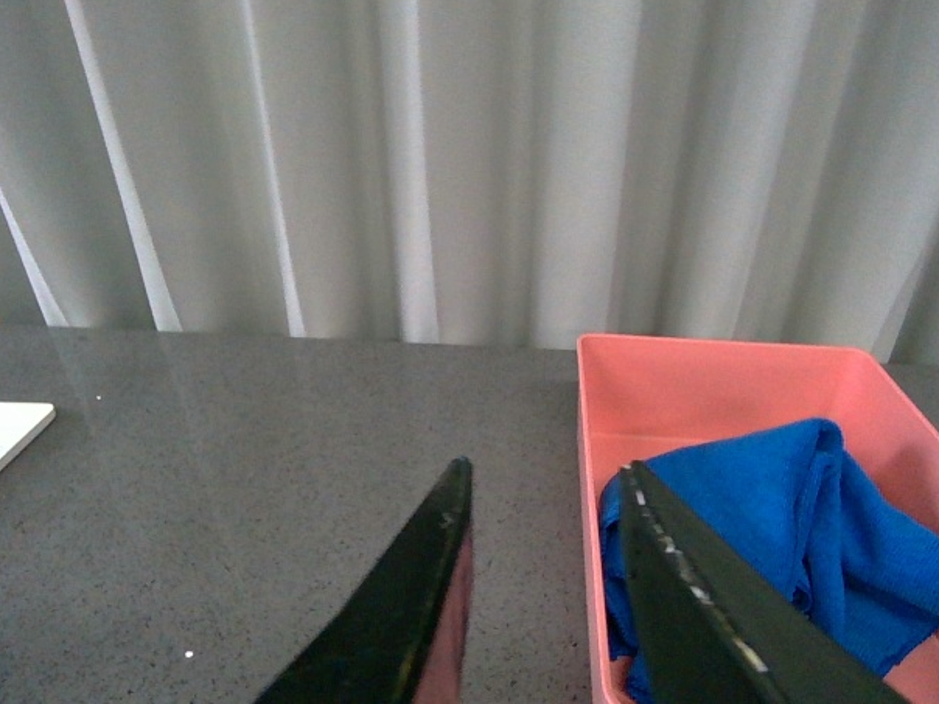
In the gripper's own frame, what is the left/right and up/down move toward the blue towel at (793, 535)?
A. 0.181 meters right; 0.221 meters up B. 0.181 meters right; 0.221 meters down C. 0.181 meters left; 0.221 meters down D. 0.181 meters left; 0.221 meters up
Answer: B
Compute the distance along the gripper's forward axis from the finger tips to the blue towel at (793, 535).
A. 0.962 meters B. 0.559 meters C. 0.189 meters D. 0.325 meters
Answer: C
